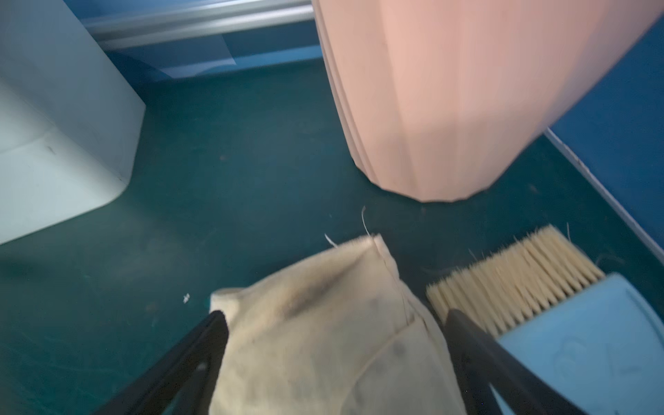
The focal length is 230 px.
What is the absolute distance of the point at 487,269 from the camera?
17.0 centimetres

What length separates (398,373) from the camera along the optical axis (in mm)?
137

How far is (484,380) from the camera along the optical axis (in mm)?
81

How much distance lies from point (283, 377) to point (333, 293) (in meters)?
0.055

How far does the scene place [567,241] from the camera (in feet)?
0.582

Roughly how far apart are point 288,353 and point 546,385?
13.1 centimetres

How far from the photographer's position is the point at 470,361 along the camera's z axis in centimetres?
8.3

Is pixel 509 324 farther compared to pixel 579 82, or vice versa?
pixel 509 324

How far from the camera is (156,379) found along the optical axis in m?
0.061

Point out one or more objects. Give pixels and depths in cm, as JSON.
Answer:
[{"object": "blue-handled brush", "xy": [520, 273], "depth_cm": 16.6}, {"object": "beige glove", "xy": [316, 323], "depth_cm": 15.6}]

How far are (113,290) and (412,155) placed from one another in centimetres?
25.6

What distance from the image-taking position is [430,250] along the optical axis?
0.188 meters

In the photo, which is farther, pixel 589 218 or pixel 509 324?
pixel 589 218

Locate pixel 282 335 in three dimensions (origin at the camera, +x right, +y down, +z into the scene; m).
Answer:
(-0.033, 0.085, 0.154)

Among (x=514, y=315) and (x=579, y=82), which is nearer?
(x=579, y=82)

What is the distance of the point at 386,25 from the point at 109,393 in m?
0.261

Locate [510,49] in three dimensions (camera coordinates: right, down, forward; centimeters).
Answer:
(7.2, -5.5, 9.3)

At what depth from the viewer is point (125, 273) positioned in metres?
0.200
